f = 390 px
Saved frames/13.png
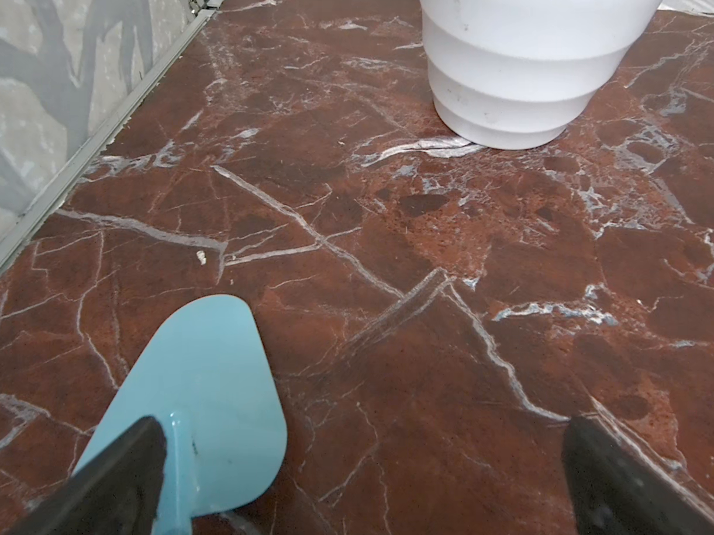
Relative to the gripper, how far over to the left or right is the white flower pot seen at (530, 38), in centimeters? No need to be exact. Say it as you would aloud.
seven centimetres right

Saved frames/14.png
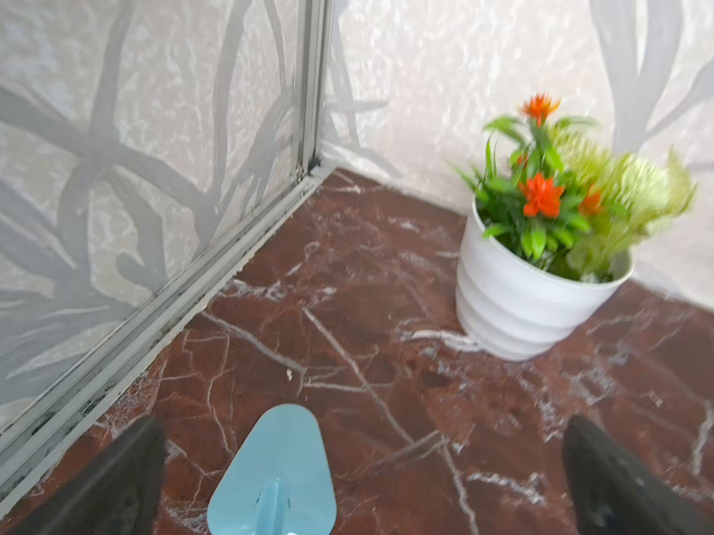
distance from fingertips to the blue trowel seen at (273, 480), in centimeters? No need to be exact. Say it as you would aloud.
eighteen centimetres

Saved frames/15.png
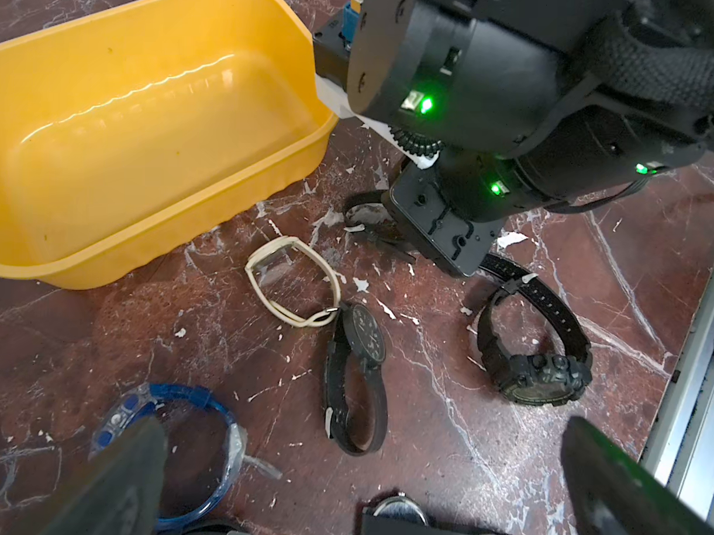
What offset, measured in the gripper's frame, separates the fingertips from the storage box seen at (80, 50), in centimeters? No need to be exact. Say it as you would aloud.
twenty-one centimetres left, six centimetres up, twenty-four centimetres forward

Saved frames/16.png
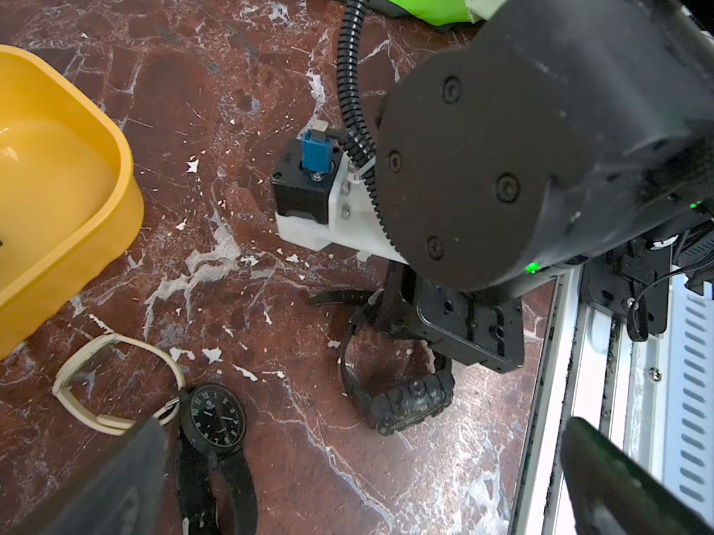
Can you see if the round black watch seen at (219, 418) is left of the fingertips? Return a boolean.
true

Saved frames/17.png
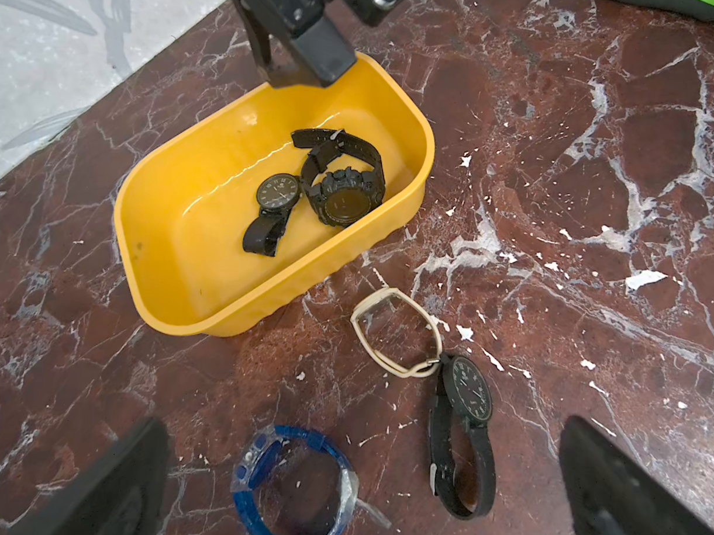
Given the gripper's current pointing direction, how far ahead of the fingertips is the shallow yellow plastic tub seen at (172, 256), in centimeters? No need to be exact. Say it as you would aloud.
twenty-four centimetres

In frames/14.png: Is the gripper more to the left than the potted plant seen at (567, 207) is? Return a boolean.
true

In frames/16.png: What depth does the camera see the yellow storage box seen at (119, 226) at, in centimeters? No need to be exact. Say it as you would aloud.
twenty-five centimetres

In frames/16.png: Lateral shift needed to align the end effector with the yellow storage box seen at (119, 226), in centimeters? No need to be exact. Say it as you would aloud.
sixteen centimetres left

